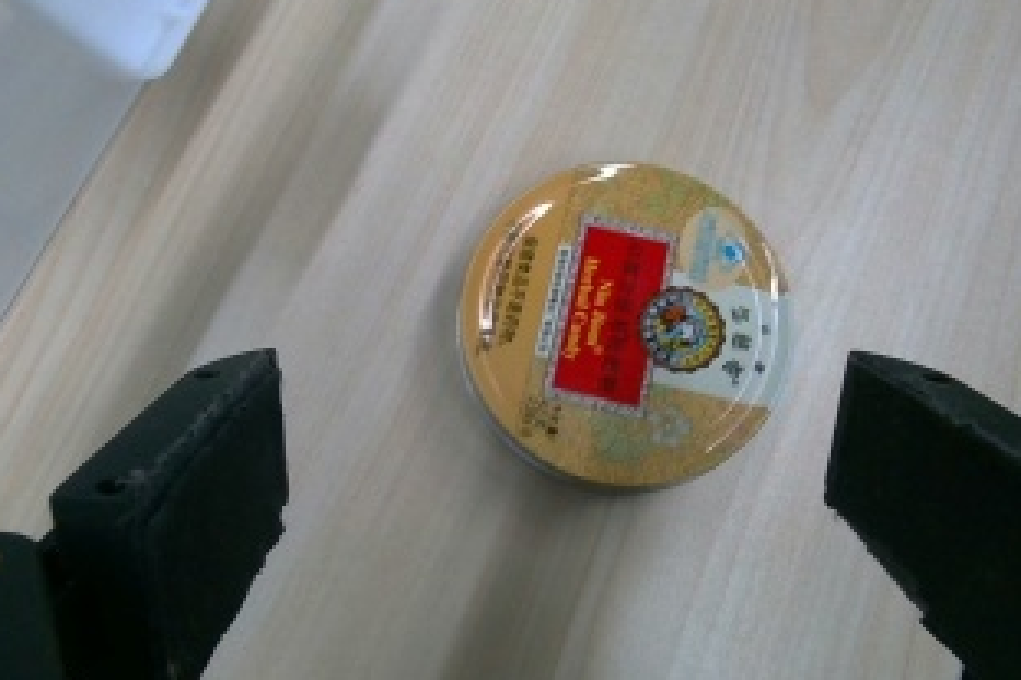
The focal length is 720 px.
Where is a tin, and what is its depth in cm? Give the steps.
Location: (625, 326)
Edges: (461, 326), (789, 326)
Size in pixels = 789 - 461 = 328 px
Physical size ≈ 6.9 cm
Distance from the camera = focal length * physical size / size in pixels = 720 * 6.9 / 328 = 15.1 cm
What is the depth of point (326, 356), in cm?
17.0
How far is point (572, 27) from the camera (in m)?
0.191
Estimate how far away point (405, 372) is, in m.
0.170
